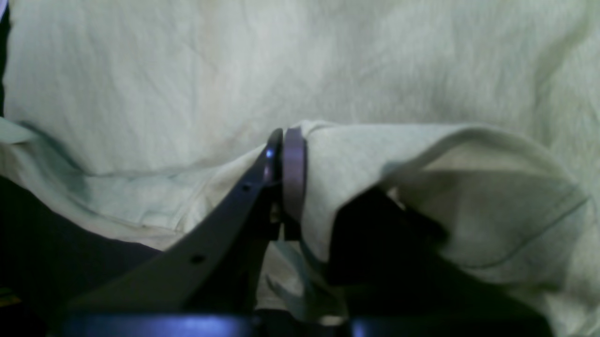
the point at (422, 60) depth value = 4.8 inches
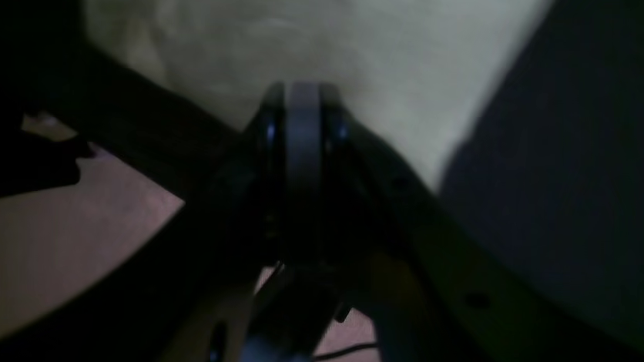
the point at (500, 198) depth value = 7.9 inches
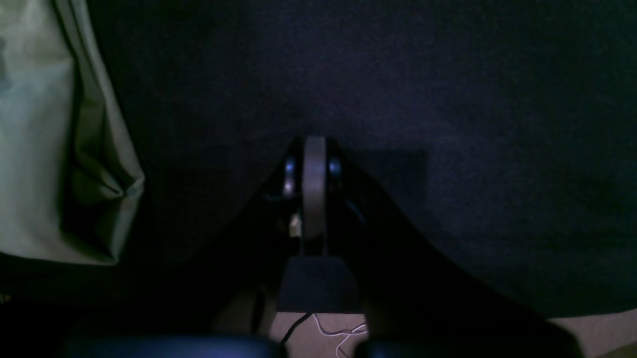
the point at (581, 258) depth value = 6.0 inches
